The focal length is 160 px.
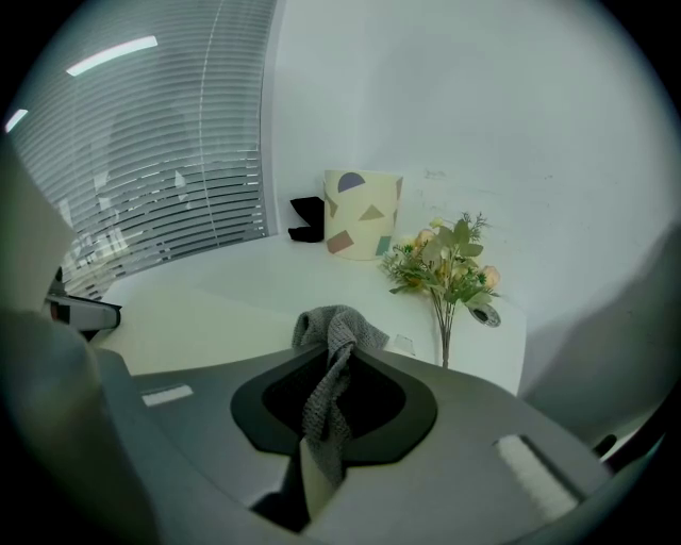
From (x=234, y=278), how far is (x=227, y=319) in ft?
0.348

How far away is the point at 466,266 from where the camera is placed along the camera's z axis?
0.229m

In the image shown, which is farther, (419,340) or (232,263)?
(232,263)

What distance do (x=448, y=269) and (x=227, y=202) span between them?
53.9 centimetres

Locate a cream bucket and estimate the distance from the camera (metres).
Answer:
(362, 212), 0.299 metres

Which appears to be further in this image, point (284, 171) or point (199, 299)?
point (284, 171)

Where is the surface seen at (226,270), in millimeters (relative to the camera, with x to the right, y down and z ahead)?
(-239, 4, 297)

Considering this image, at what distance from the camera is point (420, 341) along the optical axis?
0.604 ft

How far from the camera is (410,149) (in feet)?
1.074

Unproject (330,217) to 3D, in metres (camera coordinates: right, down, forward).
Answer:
(-0.020, -0.112, 0.340)

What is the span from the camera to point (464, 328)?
0.197m

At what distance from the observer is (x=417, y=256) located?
243mm

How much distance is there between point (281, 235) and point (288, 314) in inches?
12.39

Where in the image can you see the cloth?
(339, 324)

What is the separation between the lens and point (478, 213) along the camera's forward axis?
0.835ft

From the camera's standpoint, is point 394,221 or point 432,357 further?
point 394,221

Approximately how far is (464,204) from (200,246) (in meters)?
0.672

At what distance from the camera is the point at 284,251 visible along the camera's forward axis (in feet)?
1.235

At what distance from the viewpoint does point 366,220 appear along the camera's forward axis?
0.307 metres
